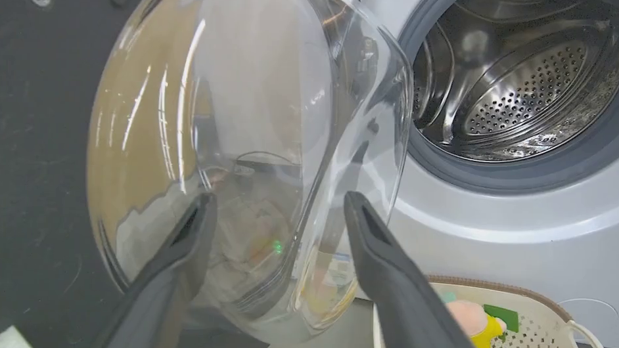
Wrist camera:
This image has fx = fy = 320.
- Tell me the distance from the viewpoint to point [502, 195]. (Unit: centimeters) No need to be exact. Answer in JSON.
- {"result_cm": 52}
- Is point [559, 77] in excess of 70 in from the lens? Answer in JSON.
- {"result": false}
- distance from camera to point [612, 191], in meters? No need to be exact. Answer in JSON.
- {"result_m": 0.47}
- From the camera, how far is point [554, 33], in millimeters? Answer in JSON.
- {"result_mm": 700}
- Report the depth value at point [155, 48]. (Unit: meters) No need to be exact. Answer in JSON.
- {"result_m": 0.16}
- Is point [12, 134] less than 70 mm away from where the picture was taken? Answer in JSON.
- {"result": false}
